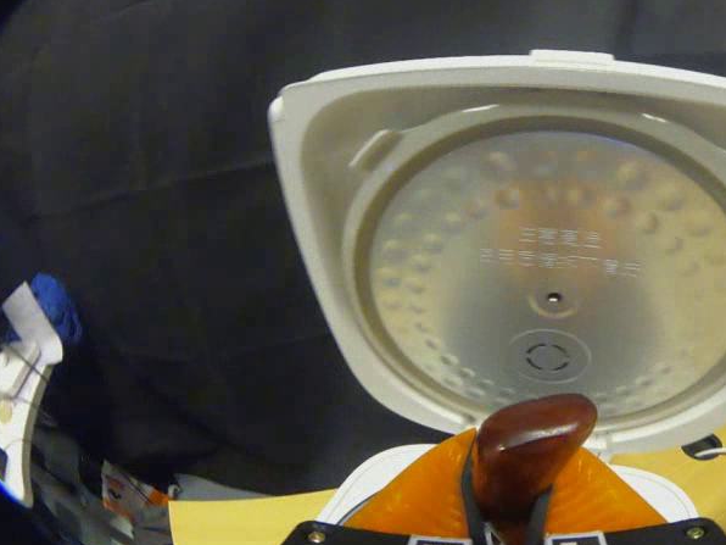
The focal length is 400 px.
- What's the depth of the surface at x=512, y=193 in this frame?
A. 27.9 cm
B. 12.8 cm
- B
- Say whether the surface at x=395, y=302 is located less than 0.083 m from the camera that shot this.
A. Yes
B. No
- B
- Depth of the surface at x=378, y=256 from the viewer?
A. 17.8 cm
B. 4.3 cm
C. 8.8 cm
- A
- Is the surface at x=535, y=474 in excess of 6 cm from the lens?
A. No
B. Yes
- B
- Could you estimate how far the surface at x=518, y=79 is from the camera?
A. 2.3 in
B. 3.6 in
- B
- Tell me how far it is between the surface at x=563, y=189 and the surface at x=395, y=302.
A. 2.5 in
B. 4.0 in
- B
